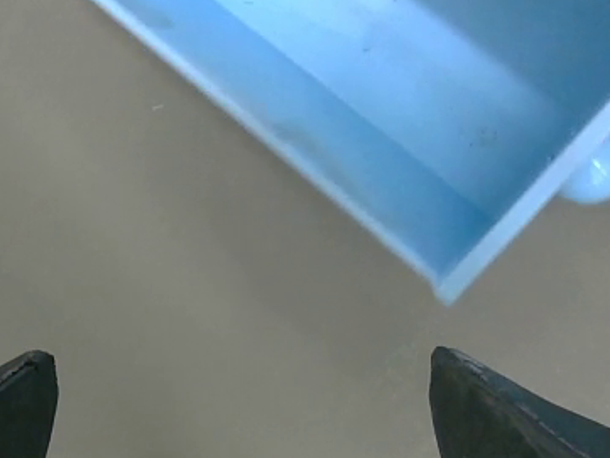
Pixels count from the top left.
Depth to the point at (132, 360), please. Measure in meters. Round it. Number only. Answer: 0.29
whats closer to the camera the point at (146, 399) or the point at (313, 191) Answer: point at (313, 191)
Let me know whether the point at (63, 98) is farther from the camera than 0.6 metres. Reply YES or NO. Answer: NO
